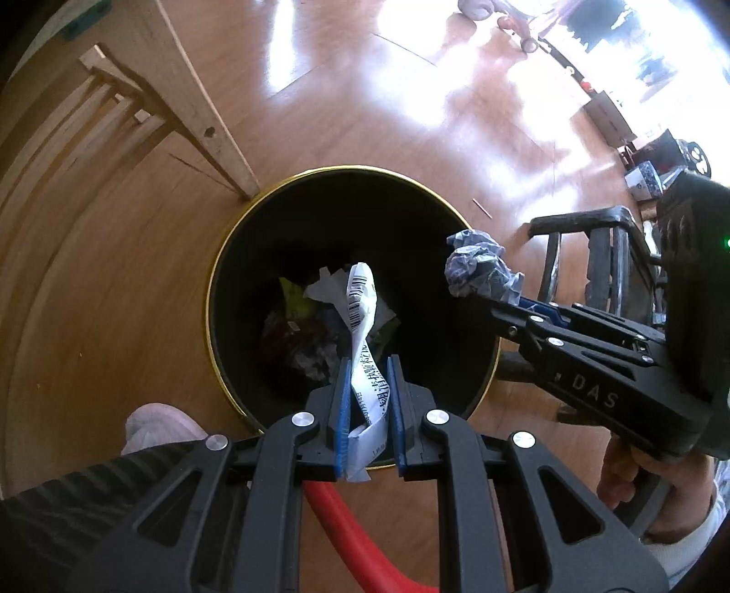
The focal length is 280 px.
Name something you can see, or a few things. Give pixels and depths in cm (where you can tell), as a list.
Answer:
- twisted printed paper strip (362, 346)
- black bin (218, 292): 19.5 cm

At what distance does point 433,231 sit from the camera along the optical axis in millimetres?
267

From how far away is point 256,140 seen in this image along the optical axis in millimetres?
478

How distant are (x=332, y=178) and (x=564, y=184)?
108.5 centimetres

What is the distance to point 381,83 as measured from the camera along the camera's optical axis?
61.7 cm

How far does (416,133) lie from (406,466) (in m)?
0.721

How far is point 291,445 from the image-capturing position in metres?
0.063

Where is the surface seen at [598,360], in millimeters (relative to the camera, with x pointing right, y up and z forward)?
(96, -26, 84)

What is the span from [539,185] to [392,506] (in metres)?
1.009

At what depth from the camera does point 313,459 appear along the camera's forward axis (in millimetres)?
63

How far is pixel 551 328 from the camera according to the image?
11.3cm

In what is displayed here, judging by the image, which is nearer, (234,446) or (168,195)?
(234,446)

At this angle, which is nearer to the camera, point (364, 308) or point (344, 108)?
point (364, 308)

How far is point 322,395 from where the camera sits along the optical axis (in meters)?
0.095

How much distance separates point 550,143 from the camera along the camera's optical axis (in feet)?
2.950

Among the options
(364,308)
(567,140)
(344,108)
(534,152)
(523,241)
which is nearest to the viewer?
(364,308)

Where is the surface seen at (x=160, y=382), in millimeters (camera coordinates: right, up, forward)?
(-339, -142, 356)
